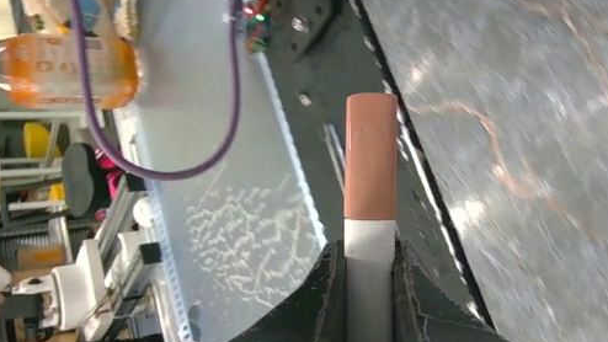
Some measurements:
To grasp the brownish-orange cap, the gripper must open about 1.2 cm.
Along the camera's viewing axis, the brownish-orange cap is 12.9 cm out.
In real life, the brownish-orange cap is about 3.0 cm long.
